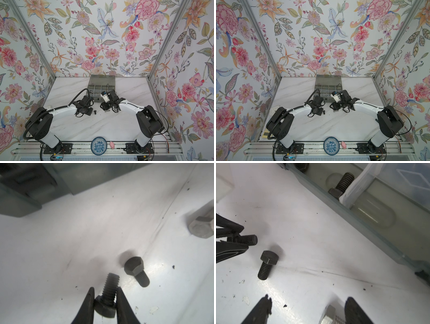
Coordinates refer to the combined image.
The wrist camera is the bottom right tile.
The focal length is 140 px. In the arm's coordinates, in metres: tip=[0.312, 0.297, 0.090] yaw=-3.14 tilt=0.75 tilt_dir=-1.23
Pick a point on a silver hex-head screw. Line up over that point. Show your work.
Silver hex-head screw: at (333, 320)
Spot straight below the gripper: (323, 285)
Gap right in the picture ~ 0.013 m
Gap up in the picture ~ -0.027 m
Picture right, in the arm's axes = (cos(yaw), sin(yaw)) = (cos(-3.14), sin(-3.14)) = (-1.000, -0.002)
Picture up, in the arm's axes = (-sin(yaw), cos(yaw)) = (0.002, -1.000)
Move = gap right * picture right + gap up * picture up = 0.013 * (-1.000, -0.002) + (-0.027) * (0.002, -1.000) = (-0.013, 0.027) m
Target = tip + move = (0.312, 0.297) + (-0.013, 0.027) = (0.299, 0.324) m
Length of the move = sqrt((-0.013)**2 + 0.027**2) = 0.030 m
Lined up to begin with (within 0.02 m)? 0.030 >= 0.02, so no
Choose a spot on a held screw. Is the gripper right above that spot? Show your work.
Held screw: at (247, 239)
Spot straight below the gripper: (323, 285)
Gap right in the picture ~ -0.101 m
Gap up in the picture ~ 0.054 m
Picture right, in the arm's axes = (cos(yaw), sin(yaw)) = (cos(-3.14), sin(-3.14)) = (-1.000, -0.002)
Picture up, in the arm's axes = (-sin(yaw), cos(yaw)) = (0.002, -1.000)
Move = gap right * picture right + gap up * picture up = -0.101 * (-1.000, -0.002) + 0.054 * (0.002, -1.000) = (0.101, -0.054) m
Target = tip + move = (0.312, 0.297) + (0.101, -0.054) = (0.413, 0.243) m
Length of the move = sqrt(0.101**2 + (-0.054)**2) = 0.115 m
Lined up (within 0.02 m)? 0.115 >= 0.02, so no
